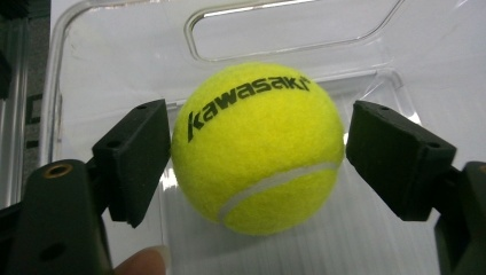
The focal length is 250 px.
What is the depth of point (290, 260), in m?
0.12
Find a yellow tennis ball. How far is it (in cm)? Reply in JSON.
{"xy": [258, 132], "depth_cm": 6.5}
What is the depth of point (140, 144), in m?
0.07
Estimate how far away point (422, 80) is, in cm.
14.7
